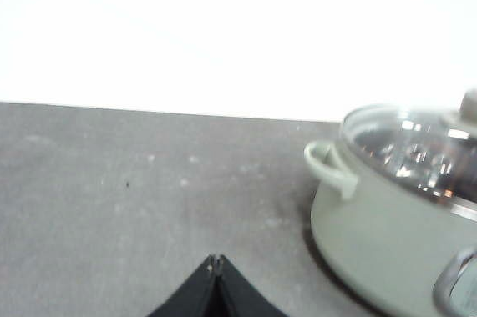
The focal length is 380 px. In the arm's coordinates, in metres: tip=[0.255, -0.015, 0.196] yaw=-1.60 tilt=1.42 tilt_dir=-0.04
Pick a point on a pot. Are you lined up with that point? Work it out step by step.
Pot: pixel (385, 241)
Spot straight below the gripper: below the image
Offset right in the image ≈ 0.153 m
Offset up in the image ≈ 0.158 m
Image right, in the arm's axes = (cos(yaw), sin(yaw)) = (cos(-1.60), sin(-1.60)) = (-0.029, -1.000)
Image up, in the arm's axes = (-sin(yaw), cos(yaw)) = (1.000, -0.029)
Move = offset right · image right + offset up · image up = 0.153 · (-0.029, -1.000) + 0.158 · (1.000, -0.029) = (0.154, -0.158) m
Goal = tip + move = (0.255, -0.015) + (0.154, -0.158) = (0.409, -0.173) m
Length of the move = √(0.154² + (-0.158)²) = 0.221 m
Lined up (within 0.02 m)? 0.221 ≥ 0.02, so no
